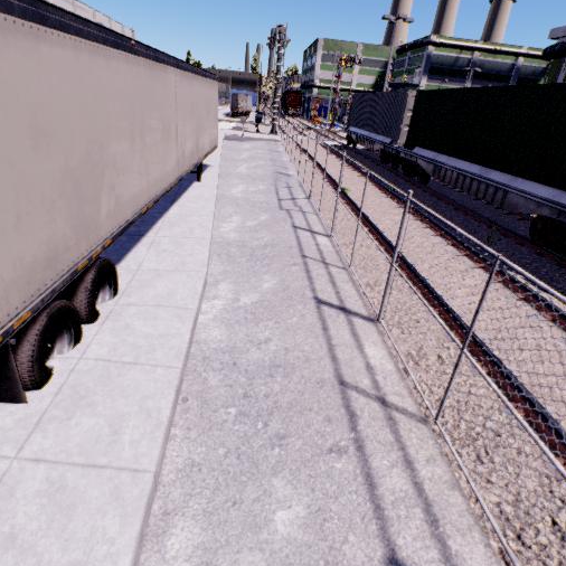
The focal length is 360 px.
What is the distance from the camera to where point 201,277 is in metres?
6.59

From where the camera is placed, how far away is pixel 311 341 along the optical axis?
17.9 feet

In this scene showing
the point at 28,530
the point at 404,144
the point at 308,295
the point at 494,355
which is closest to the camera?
the point at 28,530

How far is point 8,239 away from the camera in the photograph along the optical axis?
323 cm

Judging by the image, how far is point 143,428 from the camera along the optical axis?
3.62 m

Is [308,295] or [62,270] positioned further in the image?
[308,295]

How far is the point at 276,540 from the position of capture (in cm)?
299

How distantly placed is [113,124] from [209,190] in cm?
732

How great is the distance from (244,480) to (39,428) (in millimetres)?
2051

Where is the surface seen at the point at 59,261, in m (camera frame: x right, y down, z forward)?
(-2.54, -0.25, 4.08)

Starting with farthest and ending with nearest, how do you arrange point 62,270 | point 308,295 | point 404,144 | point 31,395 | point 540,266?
point 404,144
point 540,266
point 308,295
point 62,270
point 31,395

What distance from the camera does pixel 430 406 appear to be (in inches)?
169

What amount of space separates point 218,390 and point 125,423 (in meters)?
1.35

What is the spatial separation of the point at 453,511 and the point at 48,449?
3.74 metres

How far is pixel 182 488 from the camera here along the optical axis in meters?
3.61

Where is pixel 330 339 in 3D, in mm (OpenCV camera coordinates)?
(729, 854, 5495)

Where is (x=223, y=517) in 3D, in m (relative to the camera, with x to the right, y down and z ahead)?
(-0.54, 2.10, 3.30)

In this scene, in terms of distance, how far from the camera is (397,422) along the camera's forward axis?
4.17m

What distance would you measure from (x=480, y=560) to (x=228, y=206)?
1138 cm

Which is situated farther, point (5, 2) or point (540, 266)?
point (540, 266)

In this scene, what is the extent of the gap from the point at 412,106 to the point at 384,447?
18.5 metres

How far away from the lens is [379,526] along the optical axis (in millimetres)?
3143

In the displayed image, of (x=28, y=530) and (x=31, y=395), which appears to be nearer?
(x=28, y=530)
